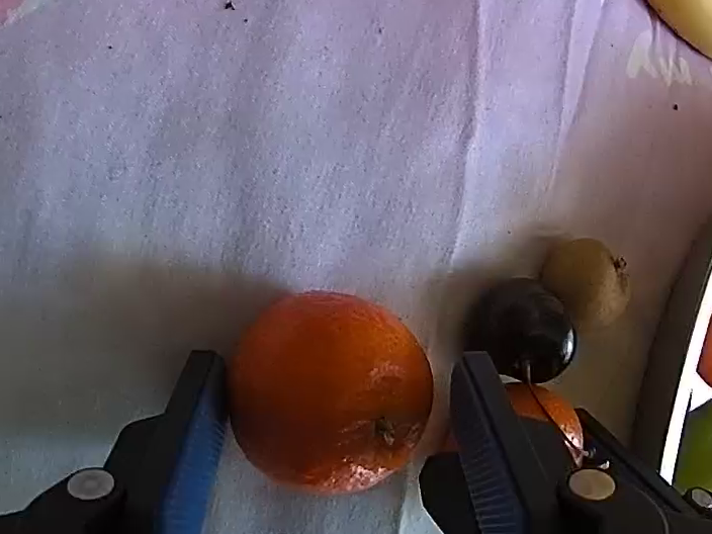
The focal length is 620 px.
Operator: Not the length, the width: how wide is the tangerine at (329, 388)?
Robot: 0.040 meters
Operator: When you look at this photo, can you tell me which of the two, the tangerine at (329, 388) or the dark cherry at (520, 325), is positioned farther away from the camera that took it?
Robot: the dark cherry
